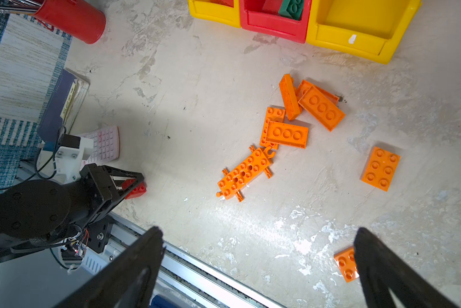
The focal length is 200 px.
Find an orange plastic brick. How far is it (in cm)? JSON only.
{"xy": [380, 169], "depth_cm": 26.0}
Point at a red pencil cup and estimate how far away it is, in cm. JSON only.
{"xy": [65, 11], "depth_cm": 45.1}
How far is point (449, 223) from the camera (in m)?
0.246
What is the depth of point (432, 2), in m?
0.282
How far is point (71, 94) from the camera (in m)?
0.510
